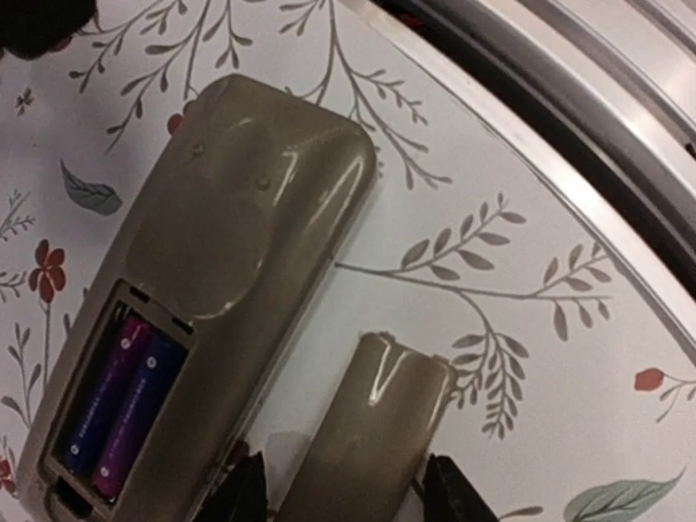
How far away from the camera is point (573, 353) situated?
0.318 ft

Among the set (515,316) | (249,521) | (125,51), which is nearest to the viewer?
(249,521)

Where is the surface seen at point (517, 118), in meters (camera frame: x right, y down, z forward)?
(0.045, -0.037, 0.111)

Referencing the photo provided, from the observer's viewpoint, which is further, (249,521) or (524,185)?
(524,185)

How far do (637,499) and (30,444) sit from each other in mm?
154

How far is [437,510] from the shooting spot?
8.5 cm

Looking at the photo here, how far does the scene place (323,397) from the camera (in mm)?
104

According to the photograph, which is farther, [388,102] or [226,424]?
[388,102]

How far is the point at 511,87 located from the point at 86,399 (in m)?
0.139

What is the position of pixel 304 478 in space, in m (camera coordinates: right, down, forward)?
(-0.009, 0.048, 0.093)

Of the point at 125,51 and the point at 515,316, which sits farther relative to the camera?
the point at 125,51

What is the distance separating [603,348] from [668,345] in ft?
0.061

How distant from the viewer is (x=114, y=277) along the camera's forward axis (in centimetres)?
9.3

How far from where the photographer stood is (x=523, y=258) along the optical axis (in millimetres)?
102

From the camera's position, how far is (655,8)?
10.6 centimetres

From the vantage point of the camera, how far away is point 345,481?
91mm

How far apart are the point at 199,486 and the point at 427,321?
0.064m

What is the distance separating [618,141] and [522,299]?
5.4 centimetres

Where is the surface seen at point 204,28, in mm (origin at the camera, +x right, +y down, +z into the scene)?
(-45, -72, 125)

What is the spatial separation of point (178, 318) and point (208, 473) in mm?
36

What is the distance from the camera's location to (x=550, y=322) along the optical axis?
0.099 m

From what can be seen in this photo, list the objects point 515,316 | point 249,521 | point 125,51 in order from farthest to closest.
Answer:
point 125,51, point 515,316, point 249,521

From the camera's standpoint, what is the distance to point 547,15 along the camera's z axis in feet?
0.368
